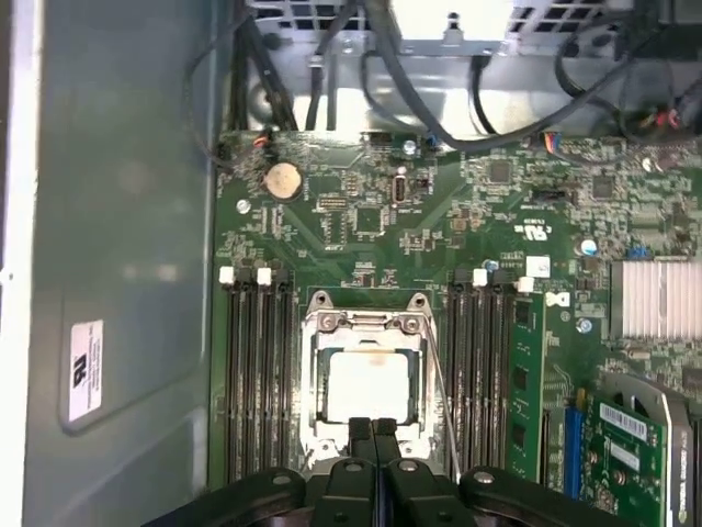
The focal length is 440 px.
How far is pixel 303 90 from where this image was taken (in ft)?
0.877

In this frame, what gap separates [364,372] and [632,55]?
0.659ft

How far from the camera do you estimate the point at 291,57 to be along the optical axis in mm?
268

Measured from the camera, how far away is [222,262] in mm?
250

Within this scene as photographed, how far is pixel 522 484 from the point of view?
10.3 cm

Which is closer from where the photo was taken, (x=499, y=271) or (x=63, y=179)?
(x=63, y=179)

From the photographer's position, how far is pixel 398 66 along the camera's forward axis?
188mm

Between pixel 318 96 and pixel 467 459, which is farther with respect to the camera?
pixel 318 96

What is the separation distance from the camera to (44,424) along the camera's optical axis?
12.1 cm

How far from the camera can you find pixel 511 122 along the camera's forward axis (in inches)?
10.21

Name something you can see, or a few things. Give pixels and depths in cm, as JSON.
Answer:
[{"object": "matte grey case wall", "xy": [122, 276], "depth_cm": 16.1}, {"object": "green circuit board", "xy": [330, 210], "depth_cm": 24.9}]

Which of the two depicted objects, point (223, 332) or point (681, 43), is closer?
point (681, 43)

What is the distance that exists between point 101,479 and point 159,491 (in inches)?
2.20

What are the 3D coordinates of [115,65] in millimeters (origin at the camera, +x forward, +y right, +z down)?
(148, -80, -70)

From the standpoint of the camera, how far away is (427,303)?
24.4 cm

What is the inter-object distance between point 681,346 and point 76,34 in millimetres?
310

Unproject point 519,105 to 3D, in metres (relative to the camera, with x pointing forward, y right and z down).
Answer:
(0.259, 0.103, -0.097)

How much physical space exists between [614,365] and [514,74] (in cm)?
17.9
